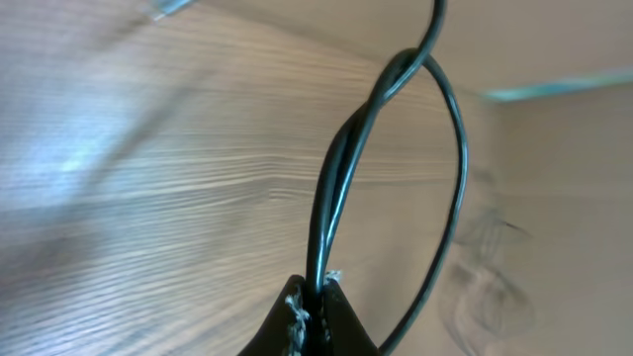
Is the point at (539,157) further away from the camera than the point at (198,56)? Yes.
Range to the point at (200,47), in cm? Roughly 26.0cm.
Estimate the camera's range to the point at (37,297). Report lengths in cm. Roughly 18.8cm.
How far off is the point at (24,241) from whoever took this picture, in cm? Roughly 18.4cm.
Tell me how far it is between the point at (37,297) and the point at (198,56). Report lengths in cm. Roughly 19.5cm.
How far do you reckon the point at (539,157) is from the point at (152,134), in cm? Roughly 76.6cm.
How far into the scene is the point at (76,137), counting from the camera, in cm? Roughly 20.2cm.
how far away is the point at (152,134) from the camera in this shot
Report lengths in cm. Roughly 23.4cm.
